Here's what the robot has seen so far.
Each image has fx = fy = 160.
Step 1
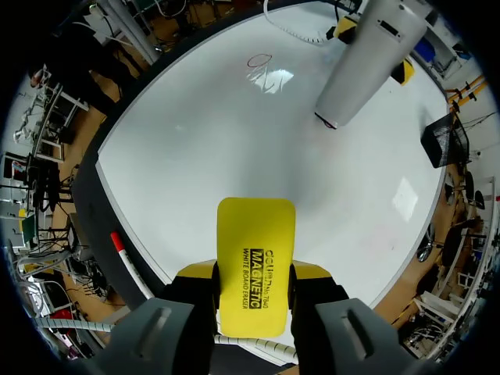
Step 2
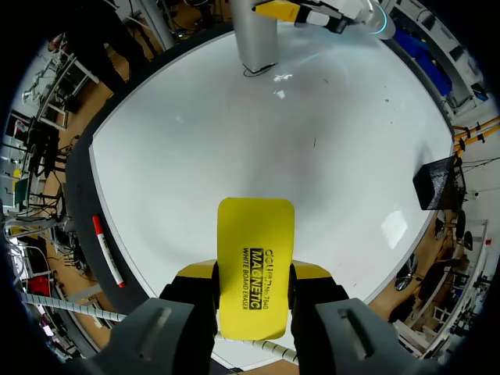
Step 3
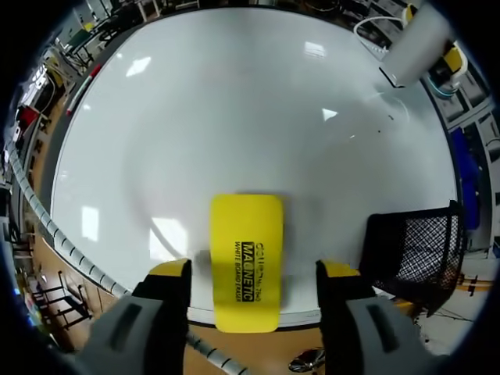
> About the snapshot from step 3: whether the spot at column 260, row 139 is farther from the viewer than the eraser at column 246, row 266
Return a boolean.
true
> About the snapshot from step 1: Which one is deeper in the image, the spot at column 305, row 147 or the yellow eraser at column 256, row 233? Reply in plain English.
The spot at column 305, row 147 lies farther out.
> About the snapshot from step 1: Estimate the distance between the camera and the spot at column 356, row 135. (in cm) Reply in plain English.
The spot at column 356, row 135 sits about 19.3 cm away.
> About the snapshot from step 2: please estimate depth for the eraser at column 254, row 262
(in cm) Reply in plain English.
The camera is 9.1 cm from the eraser at column 254, row 262.
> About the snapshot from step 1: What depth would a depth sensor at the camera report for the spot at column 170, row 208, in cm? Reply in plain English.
It's roughly 20.6 cm from the lens.
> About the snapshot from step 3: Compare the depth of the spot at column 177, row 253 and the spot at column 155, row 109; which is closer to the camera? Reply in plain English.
The spot at column 177, row 253 is the nearer one.
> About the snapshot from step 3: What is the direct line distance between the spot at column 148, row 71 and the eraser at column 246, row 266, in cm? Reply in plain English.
Around 27.9 cm, point to point.
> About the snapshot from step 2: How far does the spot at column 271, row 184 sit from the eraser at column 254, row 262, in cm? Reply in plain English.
About 12.3 cm apart.
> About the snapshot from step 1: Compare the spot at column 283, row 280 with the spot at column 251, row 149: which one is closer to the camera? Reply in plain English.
The spot at column 283, row 280 is nearer the lens.
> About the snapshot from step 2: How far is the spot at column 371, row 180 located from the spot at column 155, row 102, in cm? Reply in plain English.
Around 37.5 cm.
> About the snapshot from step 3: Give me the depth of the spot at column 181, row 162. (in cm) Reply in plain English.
Estimated at 13.8 cm.
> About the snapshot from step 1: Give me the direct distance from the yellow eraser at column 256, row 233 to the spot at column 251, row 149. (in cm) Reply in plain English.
Around 13.3 cm, point to point.
